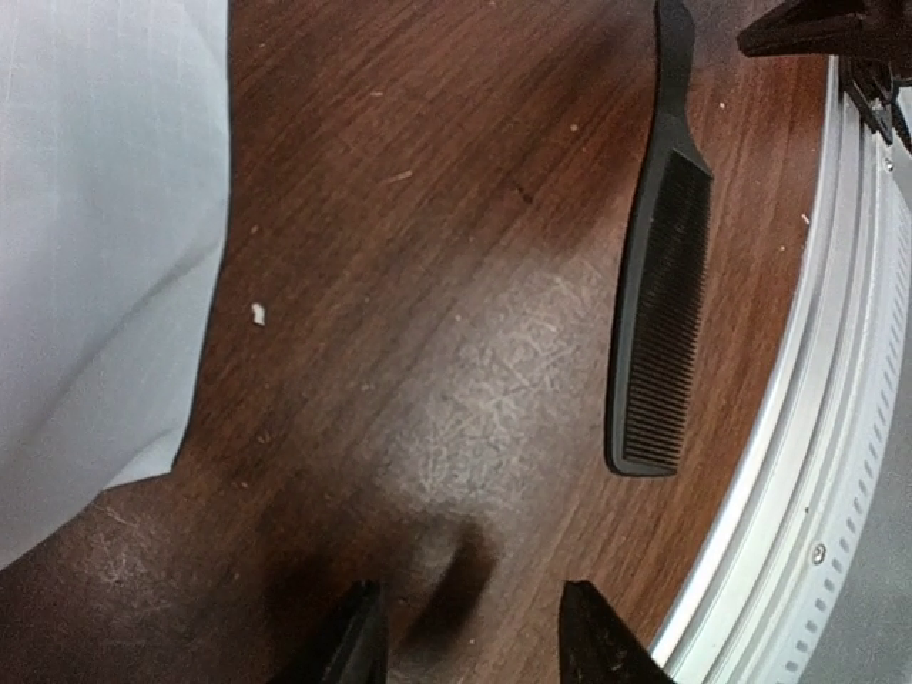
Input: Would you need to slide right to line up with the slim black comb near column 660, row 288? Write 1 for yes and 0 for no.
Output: 1
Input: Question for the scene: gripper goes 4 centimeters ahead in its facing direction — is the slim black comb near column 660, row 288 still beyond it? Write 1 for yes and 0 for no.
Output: 1
